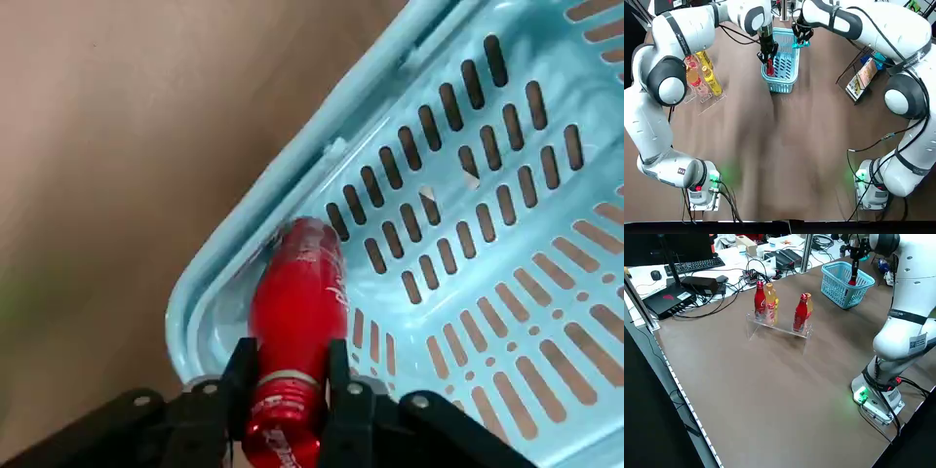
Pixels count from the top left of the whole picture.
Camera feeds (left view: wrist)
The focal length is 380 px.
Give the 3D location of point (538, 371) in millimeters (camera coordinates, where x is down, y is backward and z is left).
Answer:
(96, -271, -163)

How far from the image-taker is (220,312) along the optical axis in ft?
0.62

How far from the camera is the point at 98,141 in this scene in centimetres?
33.4

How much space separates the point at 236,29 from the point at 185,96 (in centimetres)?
6.8

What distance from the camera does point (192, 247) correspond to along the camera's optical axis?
0.36 m

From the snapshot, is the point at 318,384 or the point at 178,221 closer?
the point at 318,384

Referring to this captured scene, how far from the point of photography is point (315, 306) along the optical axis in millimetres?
171

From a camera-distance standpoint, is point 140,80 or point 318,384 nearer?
point 318,384

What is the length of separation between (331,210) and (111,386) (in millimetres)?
332

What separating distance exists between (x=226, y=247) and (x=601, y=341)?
259 millimetres

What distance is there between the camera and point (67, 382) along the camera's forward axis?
435 millimetres

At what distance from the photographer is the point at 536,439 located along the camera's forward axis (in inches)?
9.68

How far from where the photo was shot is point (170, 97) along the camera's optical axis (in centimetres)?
31.6

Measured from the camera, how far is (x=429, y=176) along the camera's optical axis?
1.024ft

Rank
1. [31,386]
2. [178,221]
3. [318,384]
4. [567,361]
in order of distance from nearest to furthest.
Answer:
[318,384] → [567,361] → [178,221] → [31,386]

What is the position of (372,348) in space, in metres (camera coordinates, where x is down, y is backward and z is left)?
(0.092, -0.320, -0.049)

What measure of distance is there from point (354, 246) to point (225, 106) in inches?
6.42
